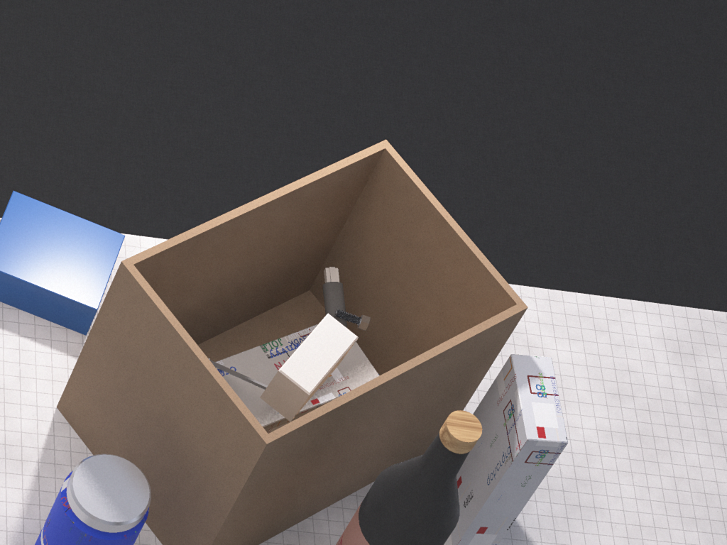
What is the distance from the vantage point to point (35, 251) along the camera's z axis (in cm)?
270.3

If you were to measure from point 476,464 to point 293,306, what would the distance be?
9.91 inches

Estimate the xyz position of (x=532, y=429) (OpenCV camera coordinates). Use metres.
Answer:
(0.144, 0.133, 2.581)

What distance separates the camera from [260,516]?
101.76 inches

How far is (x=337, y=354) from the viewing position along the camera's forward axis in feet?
8.475

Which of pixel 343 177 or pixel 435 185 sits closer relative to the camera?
pixel 343 177

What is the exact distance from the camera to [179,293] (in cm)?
262.0

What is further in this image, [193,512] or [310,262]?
[310,262]

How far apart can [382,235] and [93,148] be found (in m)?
1.070

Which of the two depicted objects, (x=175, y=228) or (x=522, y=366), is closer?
(x=522, y=366)

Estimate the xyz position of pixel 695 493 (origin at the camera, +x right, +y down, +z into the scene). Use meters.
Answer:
(0.310, 0.206, 2.840)

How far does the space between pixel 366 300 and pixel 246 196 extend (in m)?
1.004

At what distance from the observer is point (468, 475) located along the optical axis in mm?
2692

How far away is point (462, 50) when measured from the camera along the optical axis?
4.025 m

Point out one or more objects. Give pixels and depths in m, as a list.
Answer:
- bolt [353, 318]: 2.711 m
- box [55, 262]: 2.703 m

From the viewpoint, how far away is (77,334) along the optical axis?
2717mm

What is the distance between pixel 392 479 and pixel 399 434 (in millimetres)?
192

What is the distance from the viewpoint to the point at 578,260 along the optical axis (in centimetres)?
387.1
